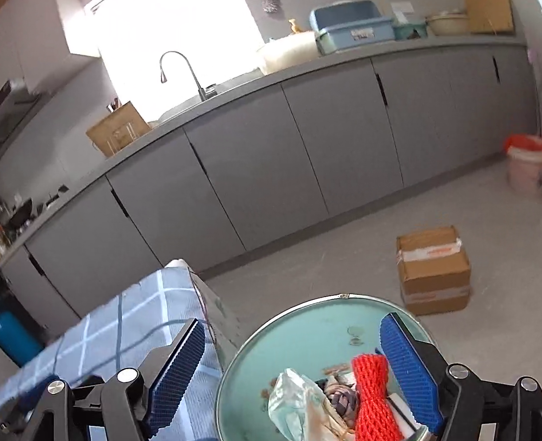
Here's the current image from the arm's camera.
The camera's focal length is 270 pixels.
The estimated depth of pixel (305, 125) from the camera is 1073 millimetres.
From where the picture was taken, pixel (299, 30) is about 1198 millimetres away.
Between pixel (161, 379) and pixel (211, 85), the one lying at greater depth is pixel (211, 85).
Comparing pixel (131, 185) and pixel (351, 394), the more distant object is pixel (131, 185).
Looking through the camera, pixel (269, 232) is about 1269 millimetres away.
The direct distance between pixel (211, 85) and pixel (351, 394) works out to 1601 millimetres.
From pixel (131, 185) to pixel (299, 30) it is 1138 millimetres.
